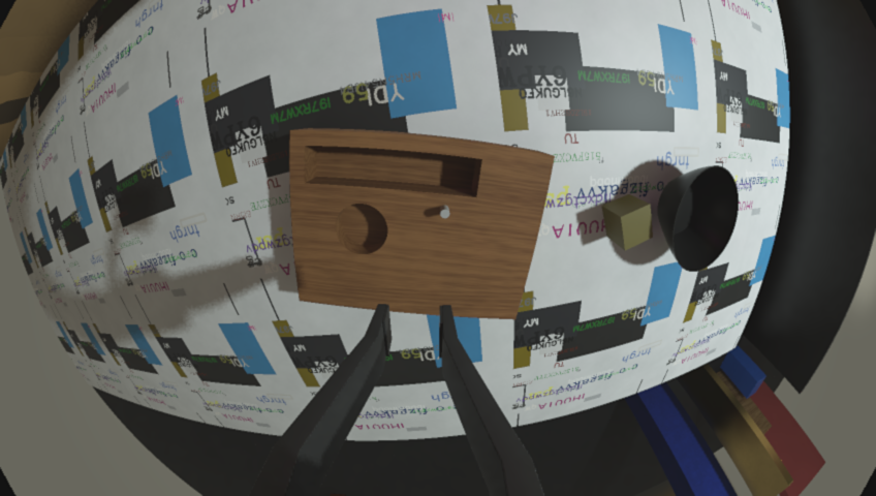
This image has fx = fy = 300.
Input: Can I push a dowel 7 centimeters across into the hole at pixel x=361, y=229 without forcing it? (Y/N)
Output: N
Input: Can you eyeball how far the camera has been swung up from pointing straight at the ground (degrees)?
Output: 24 deg
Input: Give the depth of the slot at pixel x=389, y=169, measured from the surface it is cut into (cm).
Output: 3 centimeters
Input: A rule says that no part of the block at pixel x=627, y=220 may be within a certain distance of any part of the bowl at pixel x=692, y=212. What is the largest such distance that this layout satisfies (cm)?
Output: 2 centimeters
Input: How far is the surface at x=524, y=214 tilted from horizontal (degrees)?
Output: 0 deg
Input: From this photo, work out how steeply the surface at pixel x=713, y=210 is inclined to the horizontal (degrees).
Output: 64 deg
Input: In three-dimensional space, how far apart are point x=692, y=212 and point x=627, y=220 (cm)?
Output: 14 centimeters
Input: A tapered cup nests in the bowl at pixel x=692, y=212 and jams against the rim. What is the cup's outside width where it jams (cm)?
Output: 12 centimeters
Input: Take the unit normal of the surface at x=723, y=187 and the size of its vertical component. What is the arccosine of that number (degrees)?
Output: 67 deg
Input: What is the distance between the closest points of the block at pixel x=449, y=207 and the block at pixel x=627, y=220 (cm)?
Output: 9 centimeters
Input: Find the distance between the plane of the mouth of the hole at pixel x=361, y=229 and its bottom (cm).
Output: 2 centimeters
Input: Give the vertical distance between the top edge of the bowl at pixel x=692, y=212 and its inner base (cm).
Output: 5 centimeters
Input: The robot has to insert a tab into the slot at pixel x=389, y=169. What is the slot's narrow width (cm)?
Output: 3 centimeters
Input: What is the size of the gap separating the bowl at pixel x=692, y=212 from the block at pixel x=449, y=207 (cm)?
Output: 14 centimeters
